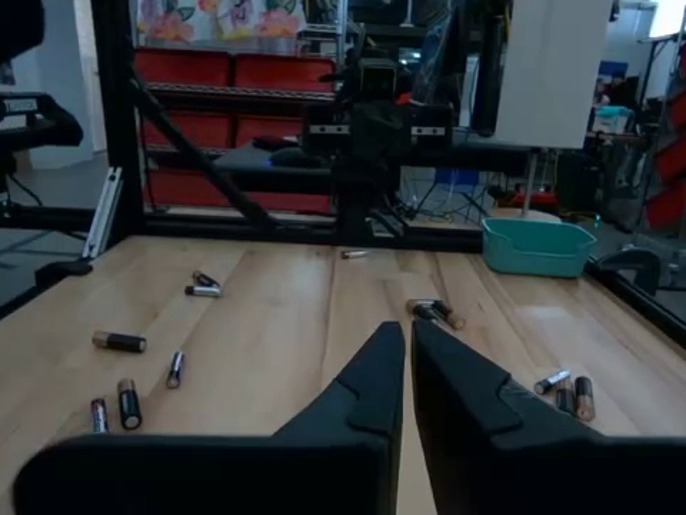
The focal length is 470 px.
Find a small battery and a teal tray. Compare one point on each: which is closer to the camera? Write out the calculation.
Small battery: at (129, 402), depth ≈ 34.4 cm
Teal tray: at (519, 255), depth ≈ 66.3 cm
Comparison: 34.4 < 66.3
Closer to the camera: small battery
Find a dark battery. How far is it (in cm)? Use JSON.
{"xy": [583, 384], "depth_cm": 39.9}
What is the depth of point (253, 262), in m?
0.663
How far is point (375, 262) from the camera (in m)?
0.694
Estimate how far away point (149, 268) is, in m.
0.622
